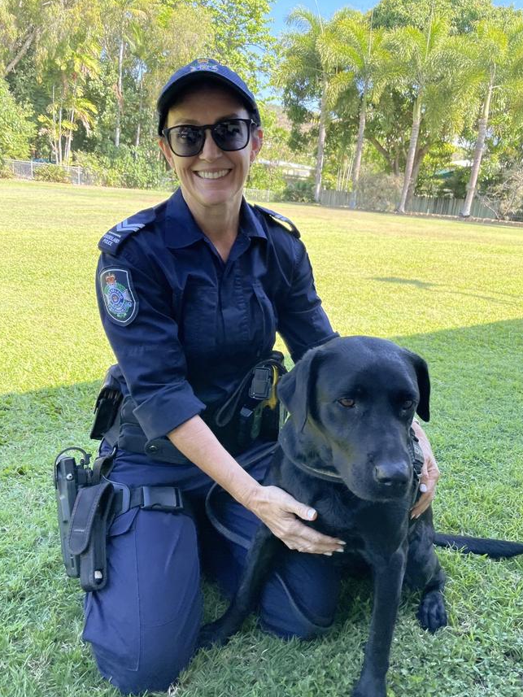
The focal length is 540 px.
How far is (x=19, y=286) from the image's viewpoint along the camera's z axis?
650cm

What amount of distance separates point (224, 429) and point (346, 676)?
0.93m

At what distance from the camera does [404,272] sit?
960 cm

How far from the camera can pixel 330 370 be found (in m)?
1.62

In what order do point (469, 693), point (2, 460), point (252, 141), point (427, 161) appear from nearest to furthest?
point (469, 693) → point (252, 141) → point (2, 460) → point (427, 161)

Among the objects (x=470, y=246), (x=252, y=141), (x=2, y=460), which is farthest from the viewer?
(x=470, y=246)

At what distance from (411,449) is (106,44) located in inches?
1471

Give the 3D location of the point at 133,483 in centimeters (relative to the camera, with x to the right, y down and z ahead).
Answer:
(-48, 50, 203)

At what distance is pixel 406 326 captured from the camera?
6.15 m

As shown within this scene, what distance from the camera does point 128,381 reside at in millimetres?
1813

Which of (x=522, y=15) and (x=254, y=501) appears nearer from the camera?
(x=254, y=501)

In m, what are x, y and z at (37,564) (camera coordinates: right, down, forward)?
(-0.87, 0.84, 2.11)

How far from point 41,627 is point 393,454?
4.32 ft

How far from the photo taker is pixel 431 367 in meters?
4.80

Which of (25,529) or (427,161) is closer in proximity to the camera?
(25,529)

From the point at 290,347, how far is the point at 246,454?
0.49m

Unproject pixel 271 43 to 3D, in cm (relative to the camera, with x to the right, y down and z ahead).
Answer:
(66, -2078, 3703)

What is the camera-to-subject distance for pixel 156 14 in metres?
31.8

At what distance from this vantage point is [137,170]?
102ft

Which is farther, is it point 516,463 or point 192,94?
point 516,463

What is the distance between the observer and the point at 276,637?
185 centimetres

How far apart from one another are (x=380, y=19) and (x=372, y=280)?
28837 millimetres

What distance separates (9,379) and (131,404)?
7.94ft
